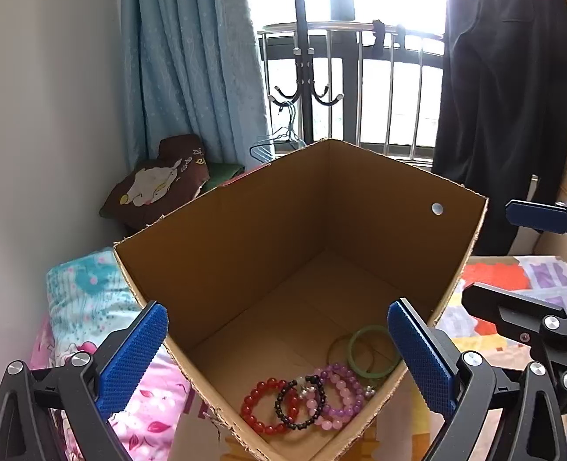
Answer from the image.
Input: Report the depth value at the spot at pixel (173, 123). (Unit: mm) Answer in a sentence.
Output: In camera coordinates, the spot at pixel (173, 123) has a depth of 952mm.
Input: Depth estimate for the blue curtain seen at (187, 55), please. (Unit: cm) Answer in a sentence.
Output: The blue curtain seen at (187, 55) has a depth from the camera of 74.4cm.
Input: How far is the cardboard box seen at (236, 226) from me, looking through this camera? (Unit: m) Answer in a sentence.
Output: In camera coordinates, the cardboard box seen at (236, 226) has a depth of 0.307m.
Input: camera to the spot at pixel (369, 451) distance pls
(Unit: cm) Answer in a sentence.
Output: Along the camera's viewing axis, the spot at pixel (369, 451) is 22.6cm out.
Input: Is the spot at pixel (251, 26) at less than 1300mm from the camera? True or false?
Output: True.
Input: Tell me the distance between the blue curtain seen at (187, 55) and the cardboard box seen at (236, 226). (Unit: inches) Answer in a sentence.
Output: The vector from the blue curtain seen at (187, 55) to the cardboard box seen at (236, 226) has a length of 30.9in.
